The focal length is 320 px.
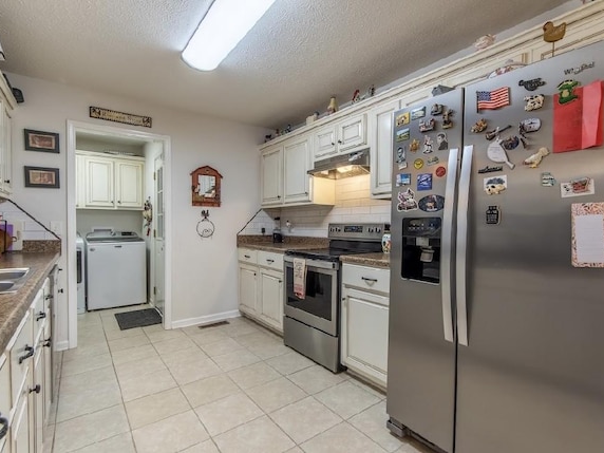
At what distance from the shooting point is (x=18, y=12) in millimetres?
1948

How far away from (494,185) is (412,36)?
53.1 inches

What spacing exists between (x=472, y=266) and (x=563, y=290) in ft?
1.07

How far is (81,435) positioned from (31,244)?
188 centimetres

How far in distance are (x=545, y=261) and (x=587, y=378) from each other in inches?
16.4

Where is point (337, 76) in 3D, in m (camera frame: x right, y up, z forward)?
(0.30, 1.28, 2.73)

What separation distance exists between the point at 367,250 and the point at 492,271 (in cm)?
163

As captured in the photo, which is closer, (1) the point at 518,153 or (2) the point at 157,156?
(1) the point at 518,153

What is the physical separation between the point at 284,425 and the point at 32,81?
346cm

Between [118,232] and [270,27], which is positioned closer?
[270,27]

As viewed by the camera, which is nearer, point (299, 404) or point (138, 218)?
point (299, 404)

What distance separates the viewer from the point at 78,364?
8.87 feet

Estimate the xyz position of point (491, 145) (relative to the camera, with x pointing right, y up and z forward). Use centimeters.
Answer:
(81, 35, 134)

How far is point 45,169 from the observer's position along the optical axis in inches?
116

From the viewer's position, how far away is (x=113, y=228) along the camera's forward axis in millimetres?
5101

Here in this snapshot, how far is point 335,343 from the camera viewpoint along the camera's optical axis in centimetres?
248

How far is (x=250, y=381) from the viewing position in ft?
7.86

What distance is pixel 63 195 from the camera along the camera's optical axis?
304 cm

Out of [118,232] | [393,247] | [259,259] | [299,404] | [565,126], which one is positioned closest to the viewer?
[565,126]

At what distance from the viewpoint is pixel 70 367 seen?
2653 mm

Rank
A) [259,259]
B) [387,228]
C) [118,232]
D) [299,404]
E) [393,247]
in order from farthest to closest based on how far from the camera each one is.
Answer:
[118,232] > [259,259] > [387,228] > [299,404] > [393,247]

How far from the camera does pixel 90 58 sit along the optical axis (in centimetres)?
251

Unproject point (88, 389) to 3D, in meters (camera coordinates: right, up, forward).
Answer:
(-1.49, -1.14, 2.31)
